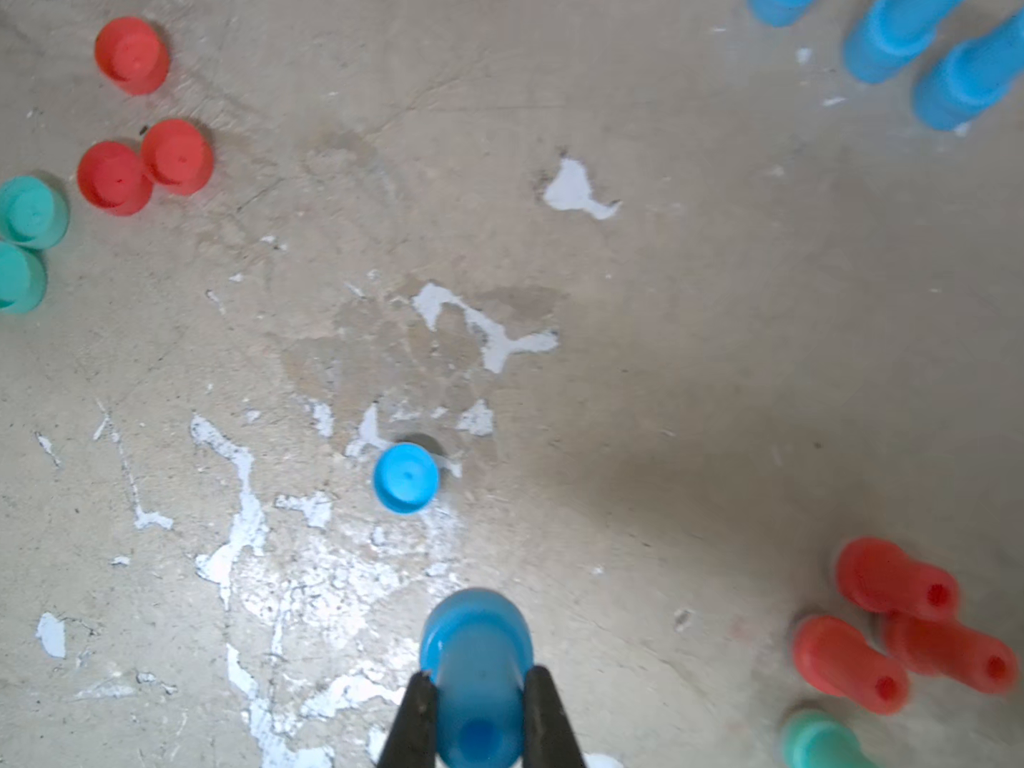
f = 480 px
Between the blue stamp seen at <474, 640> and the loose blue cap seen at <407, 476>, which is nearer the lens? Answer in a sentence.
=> Weighing the loose blue cap seen at <407, 476> against the blue stamp seen at <474, 640> for camera distance, the nearer is the blue stamp.
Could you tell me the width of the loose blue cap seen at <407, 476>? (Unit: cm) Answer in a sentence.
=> The width across the loose blue cap seen at <407, 476> works out to 2.7 centimeters.
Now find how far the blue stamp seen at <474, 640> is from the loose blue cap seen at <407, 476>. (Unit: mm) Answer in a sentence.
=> Measured in 3D, the distance from the loose blue cap seen at <407, 476> to the blue stamp seen at <474, 640> is 102 millimeters.
